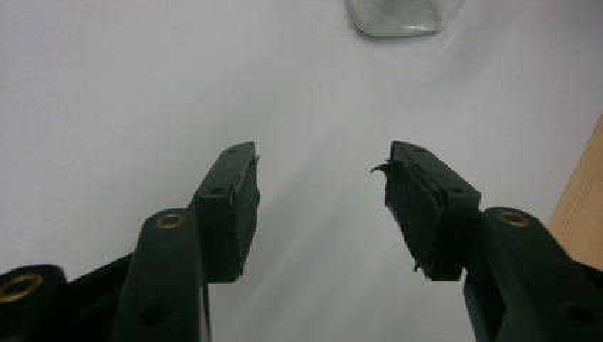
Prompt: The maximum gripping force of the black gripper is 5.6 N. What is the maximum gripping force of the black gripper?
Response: The maximum gripping force of the black gripper is 5.6 N.

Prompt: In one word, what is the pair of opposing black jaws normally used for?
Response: Grasping

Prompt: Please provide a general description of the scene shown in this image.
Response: Two black gripper fingers with worn, ragged padding extend from the lower part of the image over a plain white surface. A clear, glass-like object is partly visible at the top edge. A light wood-coloured surface appears along the right side.

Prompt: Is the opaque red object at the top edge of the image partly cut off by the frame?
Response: The object at the top edge is partly cut off, but it is clear and transparent rather than opaque red.

Prompt: Is it the spot at column 545, row 133 or the spot at column 444, row 251 that's farther from the camera?
Response: The spot at column 545, row 133

Prompt: Say which is nearer to the lens: the spot at column 188, row 120 or the jar seen at column 398, row 16.
Response: The spot at column 188, row 120

